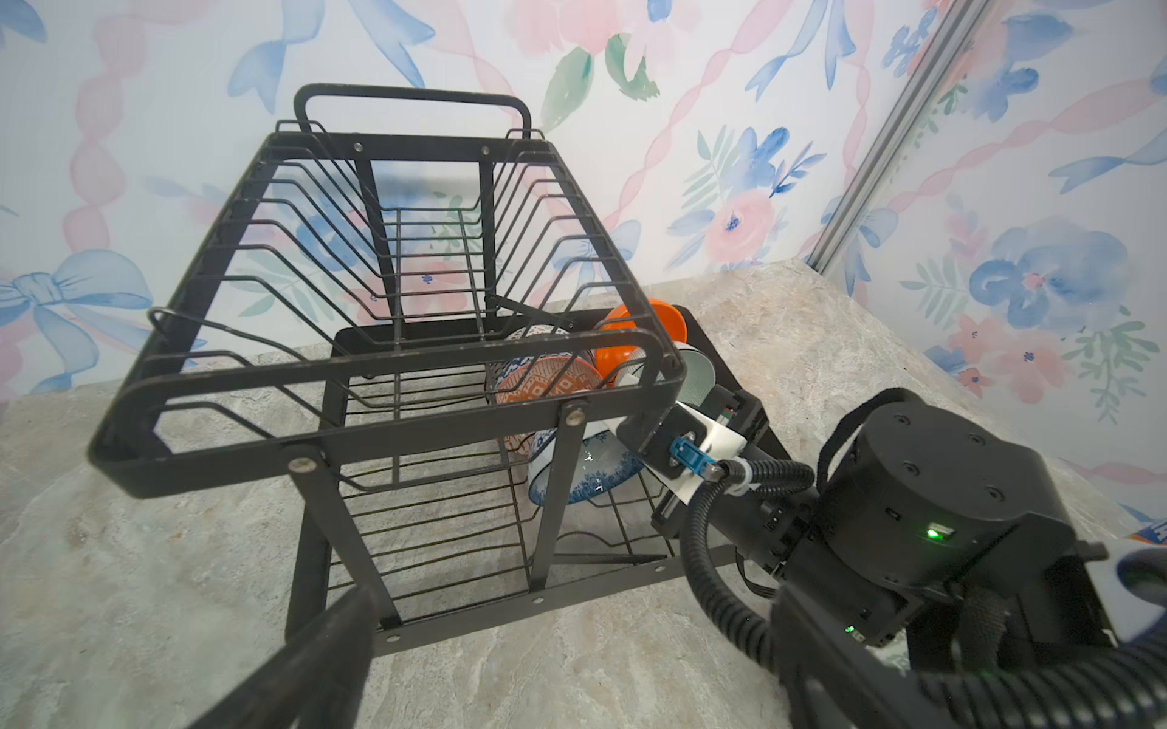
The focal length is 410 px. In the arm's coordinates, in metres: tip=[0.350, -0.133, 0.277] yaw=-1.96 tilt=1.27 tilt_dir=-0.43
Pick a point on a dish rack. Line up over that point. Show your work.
Dish rack: pixel (399, 436)
Spot straight below the gripper: below the image
Offset right in the image ≈ -0.062 m
Offset up in the image ≈ 0.067 m
Image right, in the arm's axes = (cos(yaw), sin(yaw)) = (cos(-1.96), sin(-1.96)) = (-0.379, -0.925)
Image up, in the arm's axes = (-sin(yaw), cos(yaw)) = (0.925, -0.379)
Move = offset right × image right + offset up × image up = -0.062 × (-0.379, -0.925) + 0.067 × (0.925, -0.379) = (0.085, 0.032) m
Goal = tip + move = (0.350, -0.133) + (0.085, 0.032) = (0.435, -0.101) m
Length of the move = √(0.085² + 0.032²) = 0.091 m
Lined up to begin with (within 0.02 m)? 0.091 ≥ 0.02, so no
